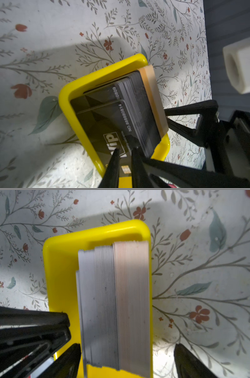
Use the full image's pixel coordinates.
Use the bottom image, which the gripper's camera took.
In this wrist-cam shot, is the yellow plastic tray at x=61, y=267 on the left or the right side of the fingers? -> Left, as far as I can tell.
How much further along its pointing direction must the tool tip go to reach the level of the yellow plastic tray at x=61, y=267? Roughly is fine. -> 4 cm.
